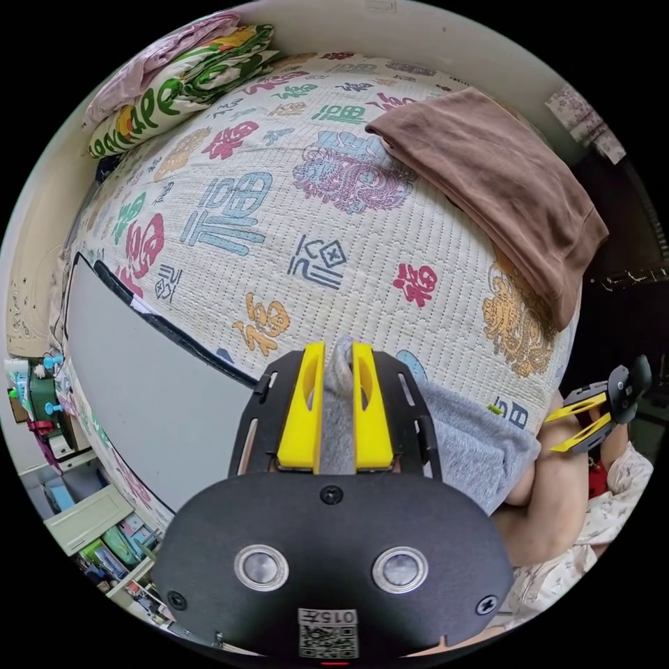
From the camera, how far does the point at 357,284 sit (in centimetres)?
18.6

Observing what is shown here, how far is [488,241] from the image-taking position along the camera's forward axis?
177 mm

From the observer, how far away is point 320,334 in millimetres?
195

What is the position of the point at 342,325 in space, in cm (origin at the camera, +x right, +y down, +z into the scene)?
(0.4, -1.6, 19.1)

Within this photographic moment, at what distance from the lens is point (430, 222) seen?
17.8cm

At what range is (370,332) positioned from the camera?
0.624 feet

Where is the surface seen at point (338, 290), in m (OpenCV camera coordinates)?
(0.000, -0.049, 0.187)

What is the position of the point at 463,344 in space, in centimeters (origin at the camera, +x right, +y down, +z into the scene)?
(13.1, 0.3, 18.0)

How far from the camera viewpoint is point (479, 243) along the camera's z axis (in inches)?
6.90

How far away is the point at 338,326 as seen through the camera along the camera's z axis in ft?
0.630

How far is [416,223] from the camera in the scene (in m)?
0.179

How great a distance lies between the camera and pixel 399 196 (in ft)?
0.587
